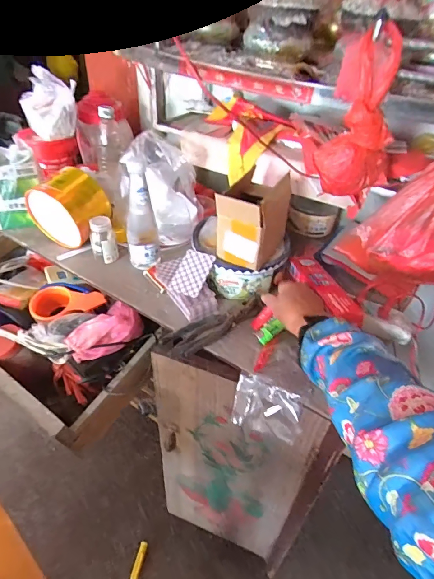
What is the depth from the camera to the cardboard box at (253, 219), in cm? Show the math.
Edge pixels: (253, 168), (253, 270)
Real size across the view ≈ 18.0 cm
Size in the image = 270 - 168 = 102 px
Focal length ≈ 360 px
Depth = focal length * real size / size in the image = 360 * 18.0 / 102 = 63.5 cm
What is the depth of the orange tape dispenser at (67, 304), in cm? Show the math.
Edge pixels: (28, 311), (102, 294)
Real size across the view ≈ 14.9 cm
Size in the image = sqrt((102 - 28)^2 + (311 - 294)^2) = 76 px
Depth = focal length * real size / size in the image = 360 * 14.9 / 76 = 70.6 cm
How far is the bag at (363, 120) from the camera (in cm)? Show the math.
Edge pixels: (383, 26), (353, 214)
Real size across the view ≈ 22.7 cm
Size in the image = sqrt((383 - 353)^2 + (214 - 26)^2) = 190 px
Depth = focal length * real size / size in the image = 360 * 22.7 / 190 = 43.0 cm
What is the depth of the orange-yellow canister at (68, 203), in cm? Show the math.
Edge pixels: (37, 227), (101, 186)
Real size across the view ≈ 15.8 cm
Size in the image = sqrt((101 - 37)^2 + (227 - 186)^2) = 76 px
Depth = focal length * real size / size in the image = 360 * 15.8 / 76 = 74.8 cm
